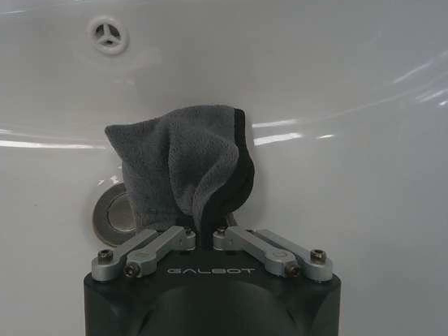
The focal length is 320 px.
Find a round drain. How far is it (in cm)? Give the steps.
Pixel: (109, 36)
Endpoints: (92, 20), (122, 50)
Size in the image = √((122 - 92)² + (50 - 20)²) = 42 px
True size ≈ 2.7 cm
Distance = focal length × true size / size in the image = 320 × 2.7 / 42 = 20.6 cm
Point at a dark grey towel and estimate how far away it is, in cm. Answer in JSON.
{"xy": [187, 167], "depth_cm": 18.5}
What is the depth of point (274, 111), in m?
0.232
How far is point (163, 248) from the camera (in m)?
0.135
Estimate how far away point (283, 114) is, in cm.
23.6
